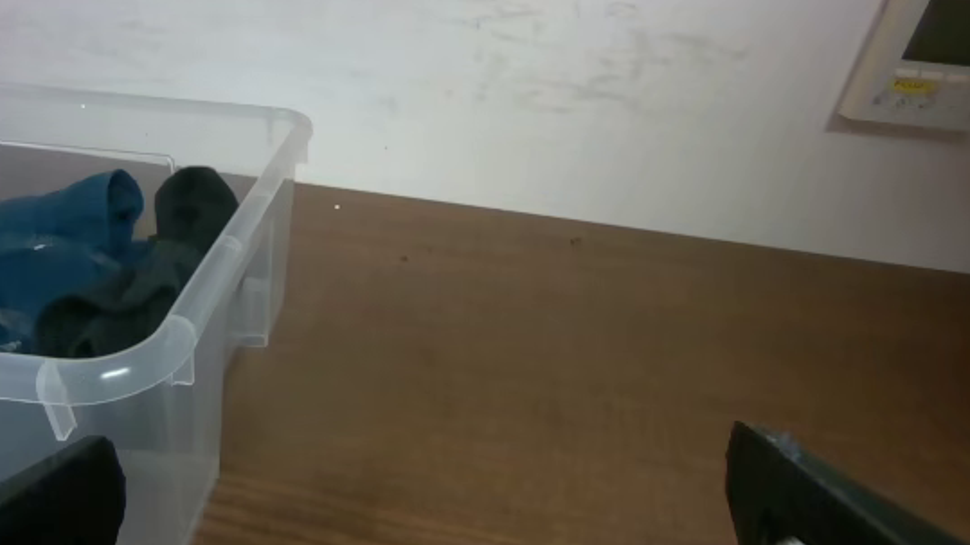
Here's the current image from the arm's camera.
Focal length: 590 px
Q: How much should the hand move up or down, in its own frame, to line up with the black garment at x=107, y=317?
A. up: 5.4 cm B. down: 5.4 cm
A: B.
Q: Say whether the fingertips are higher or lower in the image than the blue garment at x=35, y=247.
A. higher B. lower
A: B.
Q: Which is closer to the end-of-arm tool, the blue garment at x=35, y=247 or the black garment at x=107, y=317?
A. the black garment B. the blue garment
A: A.
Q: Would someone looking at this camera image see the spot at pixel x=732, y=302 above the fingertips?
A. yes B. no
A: A.
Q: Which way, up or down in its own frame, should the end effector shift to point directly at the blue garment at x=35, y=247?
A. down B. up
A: A.
